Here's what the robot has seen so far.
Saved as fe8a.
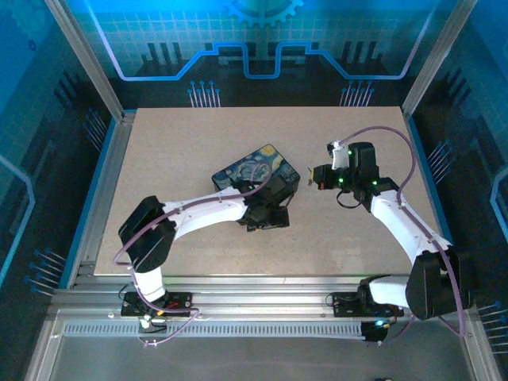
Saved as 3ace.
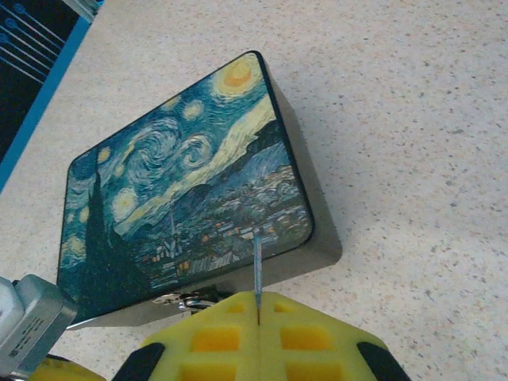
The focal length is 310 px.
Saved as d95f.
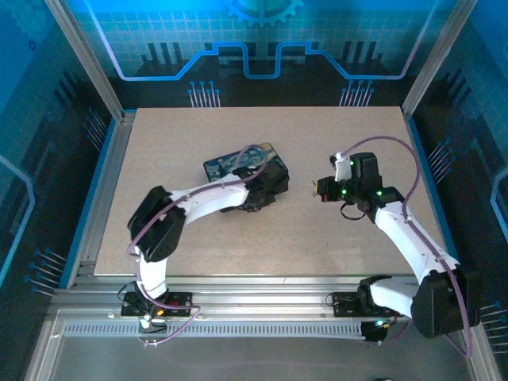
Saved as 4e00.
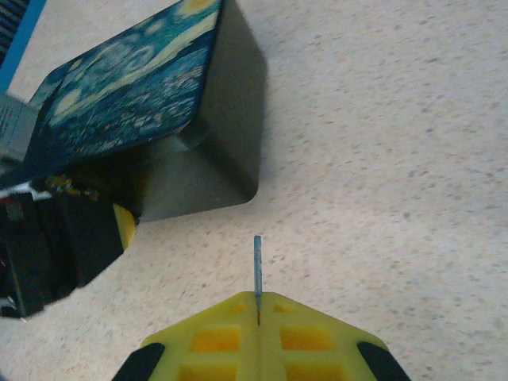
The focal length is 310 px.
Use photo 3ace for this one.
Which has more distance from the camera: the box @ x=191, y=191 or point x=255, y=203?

the box @ x=191, y=191

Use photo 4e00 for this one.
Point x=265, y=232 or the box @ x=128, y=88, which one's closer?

the box @ x=128, y=88

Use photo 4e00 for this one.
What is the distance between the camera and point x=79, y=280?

192 mm

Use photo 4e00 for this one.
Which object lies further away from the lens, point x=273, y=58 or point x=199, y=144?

point x=273, y=58

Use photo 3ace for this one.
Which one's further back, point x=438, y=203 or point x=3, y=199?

point x=3, y=199

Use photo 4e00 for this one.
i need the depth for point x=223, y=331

71 mm

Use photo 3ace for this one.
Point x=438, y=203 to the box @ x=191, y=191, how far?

188 mm

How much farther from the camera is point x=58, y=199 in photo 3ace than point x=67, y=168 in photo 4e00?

280 mm

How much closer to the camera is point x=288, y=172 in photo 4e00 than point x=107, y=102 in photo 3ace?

242 mm

